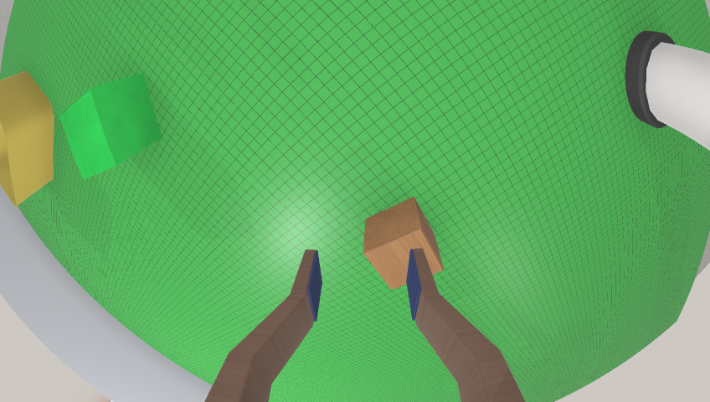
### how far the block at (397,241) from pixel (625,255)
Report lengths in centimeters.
Straight-line distance, the block at (397,241) to pixel (625,255): 33.2 centimeters.

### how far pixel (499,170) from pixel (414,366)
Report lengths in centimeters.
Straight-line distance, pixel (499,170) to pixel (414,366): 31.7 centimeters.

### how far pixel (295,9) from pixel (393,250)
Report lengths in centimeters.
Straight-line distance, pixel (295,9) to pixel (393,250): 17.6 centimeters.

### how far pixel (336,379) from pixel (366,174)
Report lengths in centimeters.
Straight-line distance, pixel (336,379) to pixel (366,174): 37.4 centimeters.

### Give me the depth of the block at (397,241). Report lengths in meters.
Measured from the camera, the block at (397,241) is 0.181 meters away.

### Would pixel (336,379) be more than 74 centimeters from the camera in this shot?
no

